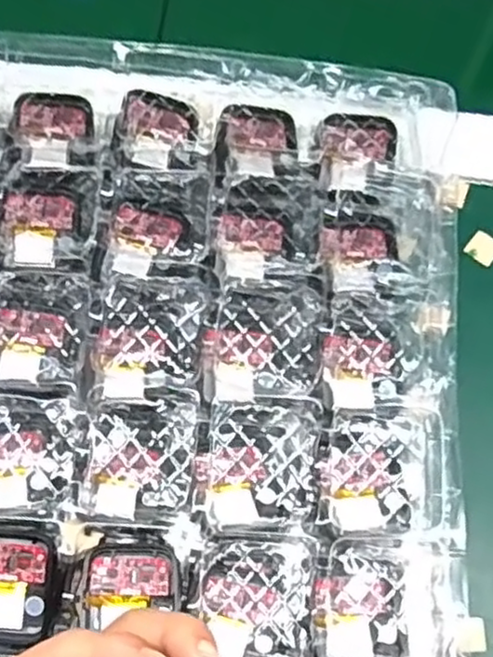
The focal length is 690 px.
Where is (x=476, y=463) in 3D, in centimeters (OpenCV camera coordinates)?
(11.3, 6.8, 34.1)

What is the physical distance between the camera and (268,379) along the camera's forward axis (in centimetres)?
29.5

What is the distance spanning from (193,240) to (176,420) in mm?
84

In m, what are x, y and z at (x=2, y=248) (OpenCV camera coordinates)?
(-0.109, -0.033, 0.317)

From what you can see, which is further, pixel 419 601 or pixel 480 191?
pixel 480 191

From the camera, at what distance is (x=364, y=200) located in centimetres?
33.9

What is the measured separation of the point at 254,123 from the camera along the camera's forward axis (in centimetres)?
36.1

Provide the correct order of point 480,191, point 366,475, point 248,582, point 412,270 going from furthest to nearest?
point 480,191 > point 412,270 > point 366,475 > point 248,582

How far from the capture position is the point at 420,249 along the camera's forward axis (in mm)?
329

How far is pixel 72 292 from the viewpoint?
12.03 inches

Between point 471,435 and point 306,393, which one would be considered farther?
point 471,435

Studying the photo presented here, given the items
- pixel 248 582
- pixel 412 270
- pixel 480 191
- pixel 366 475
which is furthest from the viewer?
pixel 480 191

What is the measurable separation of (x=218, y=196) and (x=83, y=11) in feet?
0.674

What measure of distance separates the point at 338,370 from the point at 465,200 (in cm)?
15.3

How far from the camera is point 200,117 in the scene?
359 millimetres

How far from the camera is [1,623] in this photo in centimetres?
24.3

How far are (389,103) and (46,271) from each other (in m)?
0.179

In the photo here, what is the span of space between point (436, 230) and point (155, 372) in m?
0.140

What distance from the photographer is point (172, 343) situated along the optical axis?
0.295m

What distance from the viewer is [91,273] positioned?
30.7 centimetres

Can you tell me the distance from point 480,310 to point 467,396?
4.8 centimetres

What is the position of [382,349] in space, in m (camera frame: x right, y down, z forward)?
(0.058, 0.011, 0.305)
